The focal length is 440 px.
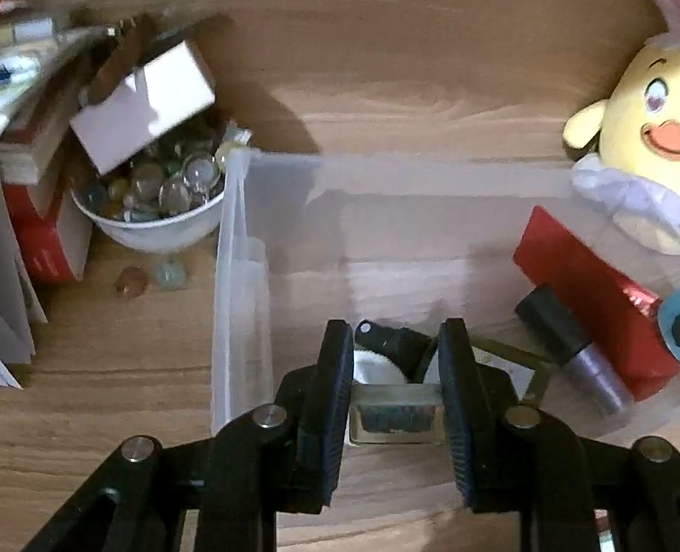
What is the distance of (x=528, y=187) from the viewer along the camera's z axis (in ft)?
0.77

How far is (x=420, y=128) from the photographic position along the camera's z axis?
32.2 cm

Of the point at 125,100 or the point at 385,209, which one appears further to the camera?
the point at 385,209

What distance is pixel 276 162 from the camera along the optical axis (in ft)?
0.67

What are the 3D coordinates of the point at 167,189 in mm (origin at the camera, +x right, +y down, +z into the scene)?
(-87, -41, 205)

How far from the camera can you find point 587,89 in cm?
31.8

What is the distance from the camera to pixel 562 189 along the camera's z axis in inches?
9.48

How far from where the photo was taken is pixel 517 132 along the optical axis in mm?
343

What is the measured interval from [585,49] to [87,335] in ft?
1.35

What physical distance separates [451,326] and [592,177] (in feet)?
0.63

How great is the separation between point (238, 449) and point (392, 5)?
0.27m

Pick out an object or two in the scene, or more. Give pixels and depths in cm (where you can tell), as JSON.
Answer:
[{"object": "clear plastic bin", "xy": [368, 190]}, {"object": "red packet", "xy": [591, 304], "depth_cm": 22.4}, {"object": "dark-capped bottle", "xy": [570, 346], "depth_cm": 20.9}]

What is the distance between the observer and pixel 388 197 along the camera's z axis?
229 millimetres

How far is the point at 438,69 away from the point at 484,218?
0.12 meters

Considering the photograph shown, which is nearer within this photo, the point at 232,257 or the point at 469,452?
the point at 469,452

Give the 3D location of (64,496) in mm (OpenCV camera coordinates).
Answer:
(-130, 105, 156)

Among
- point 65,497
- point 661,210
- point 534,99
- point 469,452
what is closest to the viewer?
point 469,452

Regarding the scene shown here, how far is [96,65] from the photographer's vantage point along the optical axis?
20.5 centimetres
